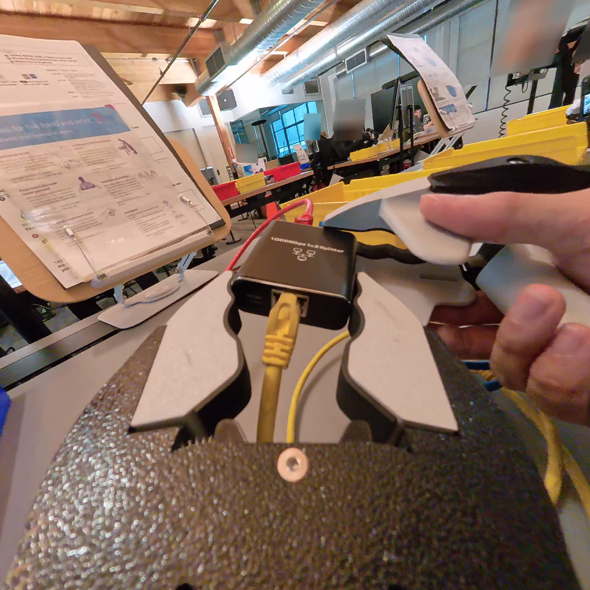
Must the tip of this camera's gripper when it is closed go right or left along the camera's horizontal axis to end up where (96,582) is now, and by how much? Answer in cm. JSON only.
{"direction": "left", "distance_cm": 2.9}

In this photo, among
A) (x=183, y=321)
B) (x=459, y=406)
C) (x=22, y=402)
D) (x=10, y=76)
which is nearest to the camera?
(x=459, y=406)

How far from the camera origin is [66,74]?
444mm

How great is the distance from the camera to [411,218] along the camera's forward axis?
0.120m

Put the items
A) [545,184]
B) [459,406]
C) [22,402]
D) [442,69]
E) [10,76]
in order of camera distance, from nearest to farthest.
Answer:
[459,406] < [545,184] < [22,402] < [10,76] < [442,69]

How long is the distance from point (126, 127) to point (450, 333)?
2.015 ft

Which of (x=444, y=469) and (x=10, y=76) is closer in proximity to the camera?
(x=444, y=469)

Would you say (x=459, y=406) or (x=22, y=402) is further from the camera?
(x=22, y=402)

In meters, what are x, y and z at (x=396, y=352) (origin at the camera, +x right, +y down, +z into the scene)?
(0.032, 0.018, 0.079)

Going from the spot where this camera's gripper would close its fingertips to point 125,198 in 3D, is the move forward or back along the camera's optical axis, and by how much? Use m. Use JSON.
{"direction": "forward", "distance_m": 0.283}

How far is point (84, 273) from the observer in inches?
14.14

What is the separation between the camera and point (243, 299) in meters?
0.112

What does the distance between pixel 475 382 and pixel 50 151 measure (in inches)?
23.27

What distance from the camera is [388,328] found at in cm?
8.8

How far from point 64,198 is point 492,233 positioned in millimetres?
530

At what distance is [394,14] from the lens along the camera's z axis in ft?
15.350

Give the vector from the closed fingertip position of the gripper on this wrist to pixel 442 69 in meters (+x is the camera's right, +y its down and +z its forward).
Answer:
(0.614, -0.927, 0.886)

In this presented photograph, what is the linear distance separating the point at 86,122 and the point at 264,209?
15.281 feet

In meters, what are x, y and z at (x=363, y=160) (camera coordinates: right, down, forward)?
(0.819, -1.593, 2.940)

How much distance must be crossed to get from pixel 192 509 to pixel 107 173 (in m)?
0.543

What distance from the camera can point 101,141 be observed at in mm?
431

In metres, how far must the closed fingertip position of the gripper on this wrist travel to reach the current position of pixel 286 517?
0.112

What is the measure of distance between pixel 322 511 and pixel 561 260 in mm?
134

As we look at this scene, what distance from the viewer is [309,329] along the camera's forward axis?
308 mm

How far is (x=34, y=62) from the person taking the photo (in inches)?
16.66

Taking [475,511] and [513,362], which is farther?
[513,362]

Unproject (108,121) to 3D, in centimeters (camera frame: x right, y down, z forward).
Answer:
(-33.6, -31.3, 44.5)
